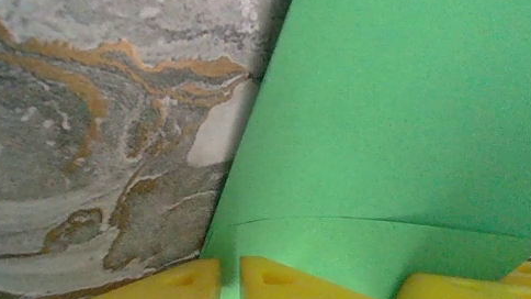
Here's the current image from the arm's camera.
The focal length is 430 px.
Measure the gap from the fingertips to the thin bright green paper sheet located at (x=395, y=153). I'd put it at 54 millimeters.
